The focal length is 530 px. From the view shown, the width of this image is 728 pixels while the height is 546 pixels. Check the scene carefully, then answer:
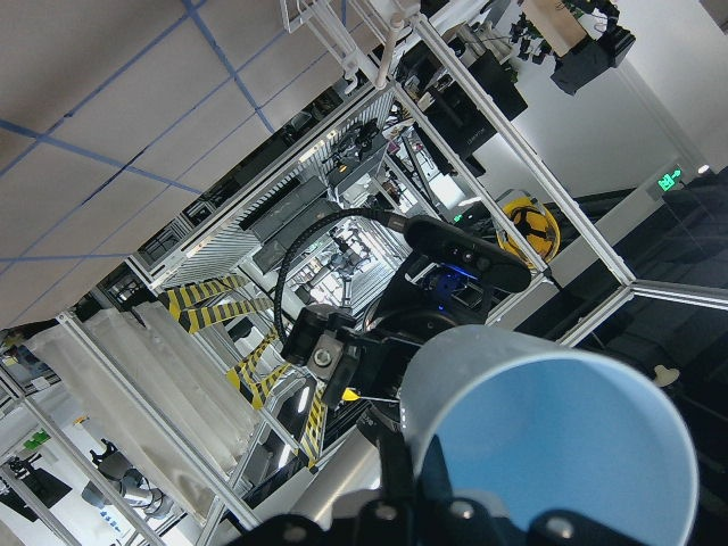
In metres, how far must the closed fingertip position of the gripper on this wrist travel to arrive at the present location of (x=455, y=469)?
0.065

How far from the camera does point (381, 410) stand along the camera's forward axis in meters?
0.315

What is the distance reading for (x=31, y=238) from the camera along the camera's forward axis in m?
0.857

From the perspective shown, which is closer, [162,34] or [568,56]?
[162,34]

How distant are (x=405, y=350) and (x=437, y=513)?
156 millimetres

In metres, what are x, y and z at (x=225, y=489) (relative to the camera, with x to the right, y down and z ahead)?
(-0.422, 0.641, 1.575)

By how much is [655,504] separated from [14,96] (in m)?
0.646

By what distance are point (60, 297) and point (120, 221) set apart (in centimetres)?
31.6

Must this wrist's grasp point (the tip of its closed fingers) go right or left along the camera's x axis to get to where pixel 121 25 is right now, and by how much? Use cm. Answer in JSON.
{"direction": "left", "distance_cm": 28.0}

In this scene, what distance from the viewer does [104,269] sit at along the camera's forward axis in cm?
129.9

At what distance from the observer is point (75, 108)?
642 mm

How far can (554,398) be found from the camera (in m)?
0.202

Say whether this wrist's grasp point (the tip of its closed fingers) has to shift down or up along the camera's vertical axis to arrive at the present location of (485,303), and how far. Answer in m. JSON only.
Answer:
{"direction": "up", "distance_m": 0.040}

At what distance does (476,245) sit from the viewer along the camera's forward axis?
333mm

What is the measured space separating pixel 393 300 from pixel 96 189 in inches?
29.01

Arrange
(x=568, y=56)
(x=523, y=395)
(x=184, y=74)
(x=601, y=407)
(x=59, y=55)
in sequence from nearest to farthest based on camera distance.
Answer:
(x=601, y=407) < (x=523, y=395) < (x=59, y=55) < (x=184, y=74) < (x=568, y=56)

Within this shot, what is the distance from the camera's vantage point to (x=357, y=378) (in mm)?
257

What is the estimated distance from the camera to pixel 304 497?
0.619 metres

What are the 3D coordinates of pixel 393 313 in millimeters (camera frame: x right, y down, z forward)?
(16, 24, 324)

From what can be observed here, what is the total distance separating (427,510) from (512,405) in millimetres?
109

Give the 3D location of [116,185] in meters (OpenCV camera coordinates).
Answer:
(-0.443, -0.158, 0.932)

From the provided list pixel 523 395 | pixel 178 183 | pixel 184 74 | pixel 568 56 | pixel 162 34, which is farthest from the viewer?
pixel 568 56

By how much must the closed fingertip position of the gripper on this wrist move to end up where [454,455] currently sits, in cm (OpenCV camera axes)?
(2.4, 1.7, 5.9)

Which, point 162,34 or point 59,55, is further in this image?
point 162,34

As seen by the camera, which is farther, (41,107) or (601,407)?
(41,107)

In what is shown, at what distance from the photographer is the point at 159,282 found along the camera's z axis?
193.4 cm

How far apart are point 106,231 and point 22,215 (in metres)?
0.315
